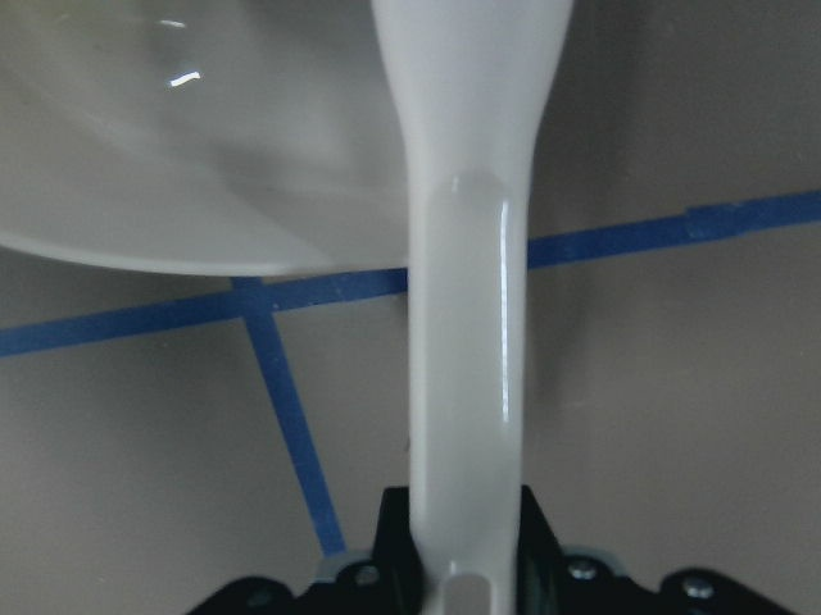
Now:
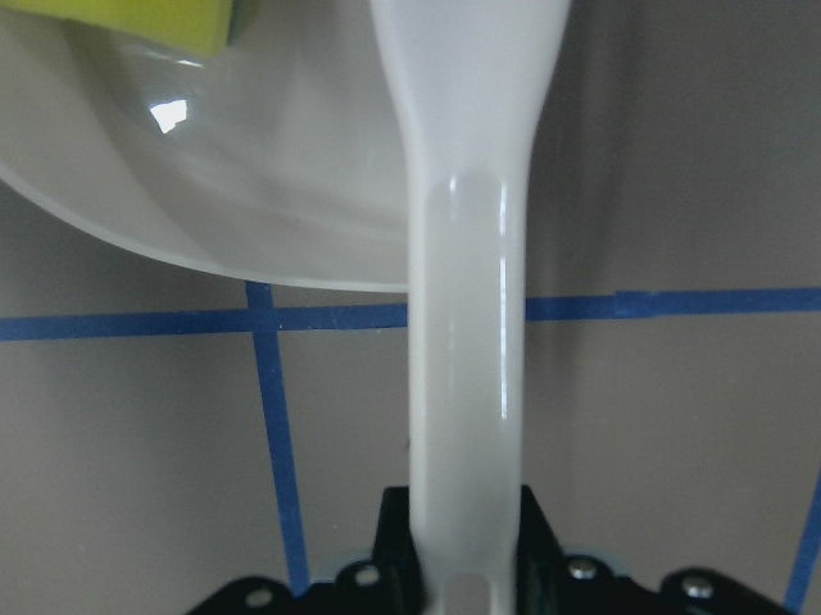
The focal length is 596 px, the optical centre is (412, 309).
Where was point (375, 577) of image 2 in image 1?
on the gripper
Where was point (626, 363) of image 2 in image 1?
[708, 297]
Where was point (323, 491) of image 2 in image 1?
[357, 489]
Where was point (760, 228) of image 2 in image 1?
out of view
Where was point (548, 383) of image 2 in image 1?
[611, 334]
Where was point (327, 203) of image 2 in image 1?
[307, 144]
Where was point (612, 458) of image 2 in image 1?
[697, 413]
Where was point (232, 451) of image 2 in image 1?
[245, 457]
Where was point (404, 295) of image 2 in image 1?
hidden
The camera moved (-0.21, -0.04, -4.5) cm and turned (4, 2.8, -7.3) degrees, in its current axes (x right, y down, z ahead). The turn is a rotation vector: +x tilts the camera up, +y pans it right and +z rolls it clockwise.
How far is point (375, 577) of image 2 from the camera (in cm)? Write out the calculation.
Match in image 1: it moves with the camera, so can't triangulate
Depth ≈ 11.1 cm
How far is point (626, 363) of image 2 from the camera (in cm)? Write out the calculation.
Match in image 1: (708, 297)
Lens distortion: small
Without the rotation = (708, 297) rotated by (-4, -2.8, 7.3) degrees = (670, 374)
Parallax in x = 670 − 626 = 44 px
Pixels from centre = 670 − 412 = 258 px
Depth = (focal length × move right − pixels from centre × move ahead) ÷ parallax = (596 × (-0.21) − 258 × (-4.5)) ÷ 44 = (-125.16 − (-1161)) ÷ 44 = 1035.84 ÷ 44 = 23.5 cm
